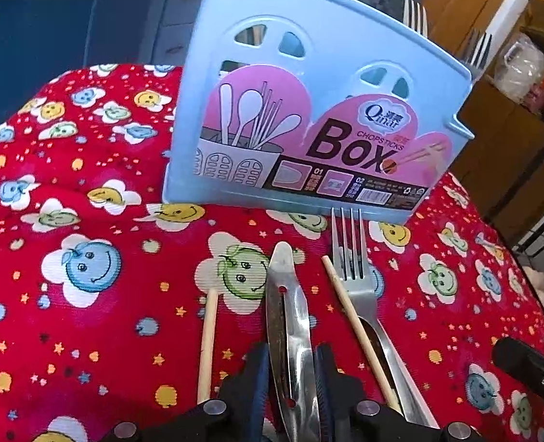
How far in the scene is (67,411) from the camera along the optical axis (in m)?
0.07

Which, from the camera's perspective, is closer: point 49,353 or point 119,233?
point 49,353

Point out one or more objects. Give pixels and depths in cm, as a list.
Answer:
- fork (352, 262): 16.9 cm
- chopsticks (207, 344): 11.1 cm
- utensil box (316, 88): 13.1 cm

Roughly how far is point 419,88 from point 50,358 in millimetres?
214

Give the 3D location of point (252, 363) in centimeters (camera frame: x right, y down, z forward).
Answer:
(-0.7, 5.0, 9.6)

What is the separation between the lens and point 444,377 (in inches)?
5.20

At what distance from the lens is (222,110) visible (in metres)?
0.14

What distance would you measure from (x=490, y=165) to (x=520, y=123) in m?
0.20

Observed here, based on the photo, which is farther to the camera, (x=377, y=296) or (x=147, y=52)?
(x=147, y=52)

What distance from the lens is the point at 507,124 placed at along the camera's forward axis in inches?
29.69

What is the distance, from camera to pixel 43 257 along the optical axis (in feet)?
0.35

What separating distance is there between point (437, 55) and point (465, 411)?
19.7 centimetres

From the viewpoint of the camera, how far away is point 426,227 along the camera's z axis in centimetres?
25.0

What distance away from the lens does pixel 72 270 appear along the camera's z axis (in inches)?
4.28

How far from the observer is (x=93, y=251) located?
0.12m

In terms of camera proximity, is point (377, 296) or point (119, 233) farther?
point (377, 296)

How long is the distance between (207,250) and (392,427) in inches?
4.24

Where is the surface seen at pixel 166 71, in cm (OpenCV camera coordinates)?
(-13.0, -18.9, 31.8)
